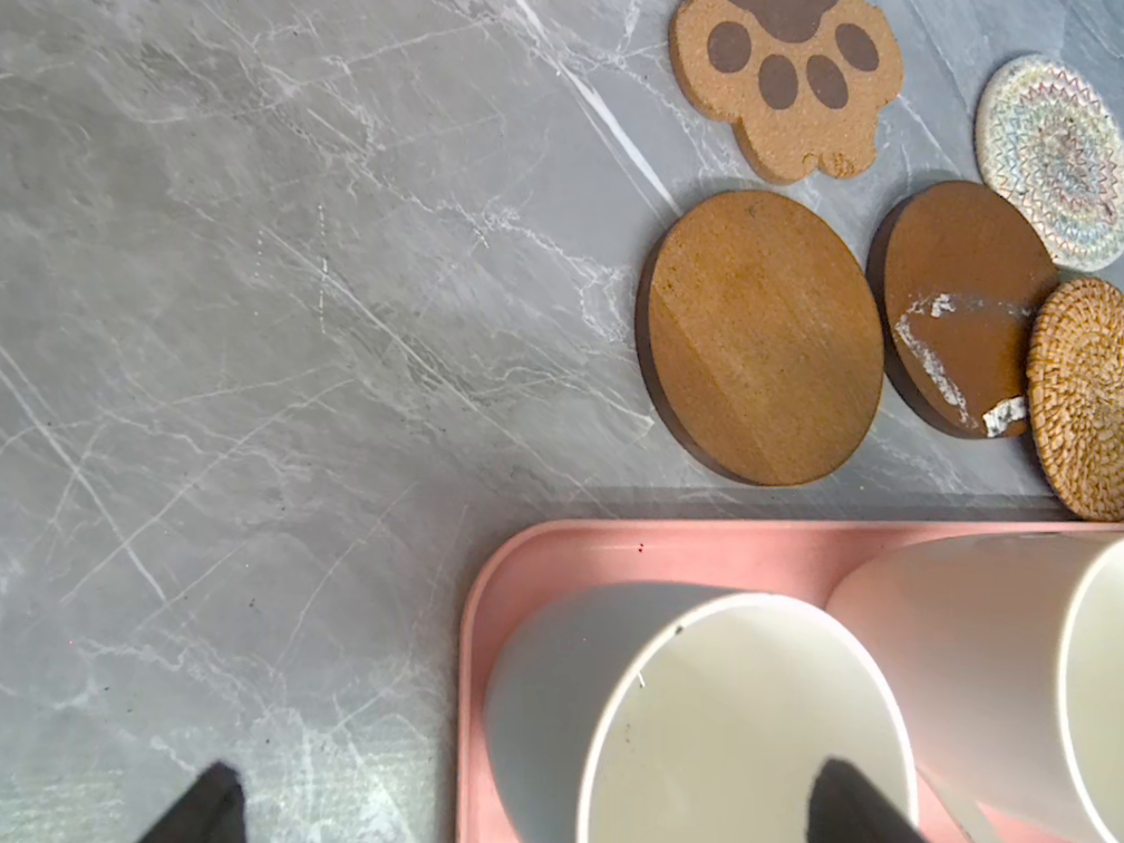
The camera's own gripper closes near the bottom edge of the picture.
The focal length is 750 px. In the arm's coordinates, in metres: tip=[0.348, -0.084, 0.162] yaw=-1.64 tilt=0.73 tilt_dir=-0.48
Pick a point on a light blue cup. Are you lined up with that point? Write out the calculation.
Light blue cup: pixel (693, 802)
Where the gripper would land if it went straight down: (357, 652)
Offset right in the image ≈ 0.090 m
Offset up in the image ≈ -0.037 m
Image right, in the arm's axes = (cos(yaw), sin(yaw)) = (cos(-1.64), sin(-1.64)) = (-0.069, -0.998)
Image up, in the arm's axes = (-sin(yaw), cos(yaw)) = (0.998, -0.069)
Move = offset right × image right + offset up × image up = 0.090 × (-0.069, -0.998) + (-0.037) × (0.998, -0.069) = (-0.043, -0.087) m
Target = tip + move = (0.348, -0.084) + (-0.043, -0.087) = (0.305, -0.171) m
Distance to move = √((-0.043)² + (-0.087)²) = 0.097 m
Lined up (within 0.02 m)? 0.097 ≥ 0.02, so no
